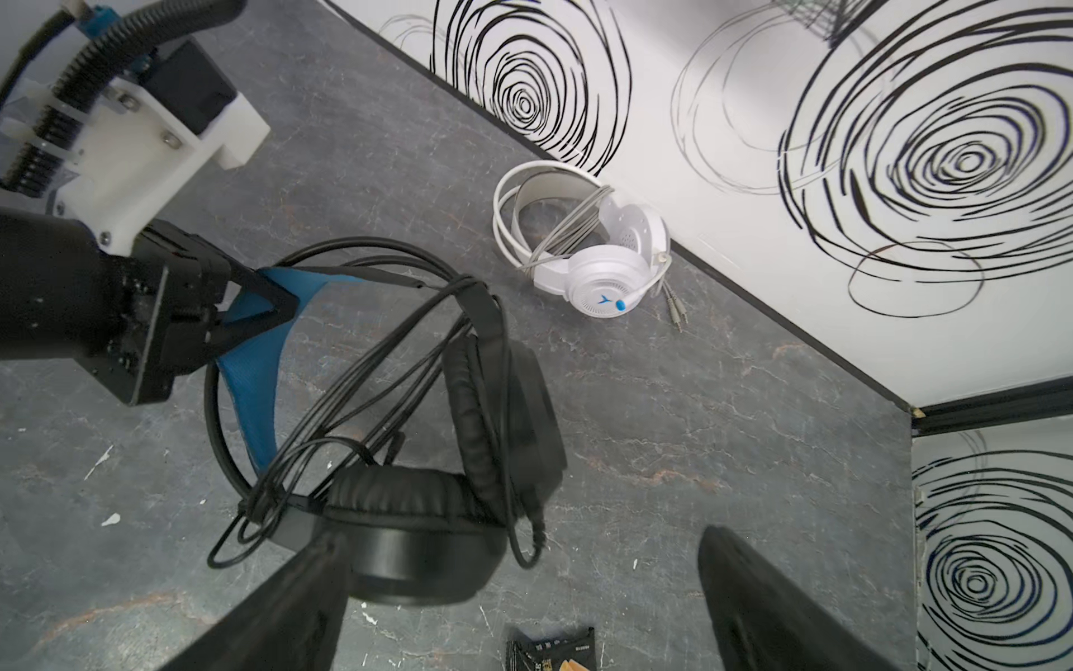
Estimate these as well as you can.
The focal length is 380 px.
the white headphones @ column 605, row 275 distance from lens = 39.2 centimeters
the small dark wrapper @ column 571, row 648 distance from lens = 31.8 centimeters
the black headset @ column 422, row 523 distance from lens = 16.8 centimeters
